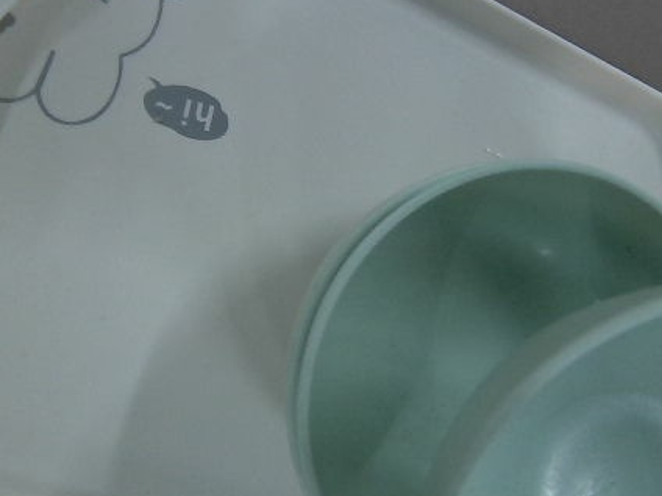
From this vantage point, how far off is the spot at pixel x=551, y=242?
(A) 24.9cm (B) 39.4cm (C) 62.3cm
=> A
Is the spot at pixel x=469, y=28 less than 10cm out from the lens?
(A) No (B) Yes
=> A
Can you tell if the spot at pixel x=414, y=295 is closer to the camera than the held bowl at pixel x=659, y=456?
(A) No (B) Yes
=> A
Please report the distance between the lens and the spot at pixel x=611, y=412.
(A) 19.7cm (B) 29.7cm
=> A
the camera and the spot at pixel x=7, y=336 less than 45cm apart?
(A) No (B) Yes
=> B
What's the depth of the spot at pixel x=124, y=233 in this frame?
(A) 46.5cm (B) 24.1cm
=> B
